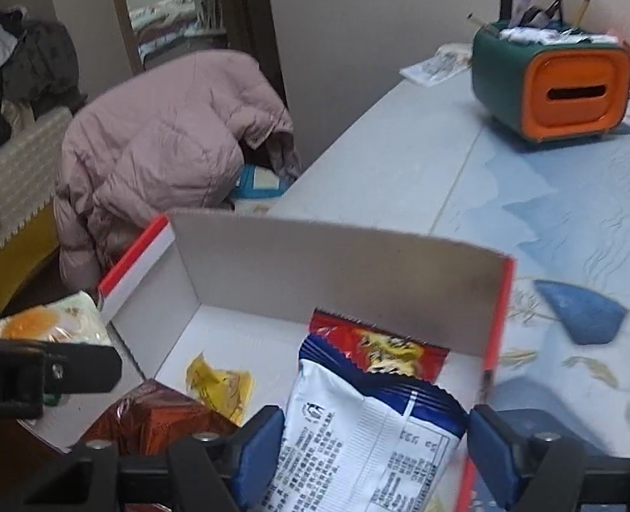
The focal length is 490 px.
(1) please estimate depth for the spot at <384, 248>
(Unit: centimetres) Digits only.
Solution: 33.5
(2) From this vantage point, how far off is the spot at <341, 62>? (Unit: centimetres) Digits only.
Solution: 119.9
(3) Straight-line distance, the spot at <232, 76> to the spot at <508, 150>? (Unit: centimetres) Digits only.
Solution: 68.3
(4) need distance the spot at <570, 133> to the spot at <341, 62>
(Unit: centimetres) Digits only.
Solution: 76.3
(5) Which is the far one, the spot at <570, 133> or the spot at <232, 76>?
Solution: spot at <232, 76>
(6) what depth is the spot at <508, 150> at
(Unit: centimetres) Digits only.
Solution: 59.3
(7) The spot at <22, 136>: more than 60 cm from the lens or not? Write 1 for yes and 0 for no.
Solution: 1
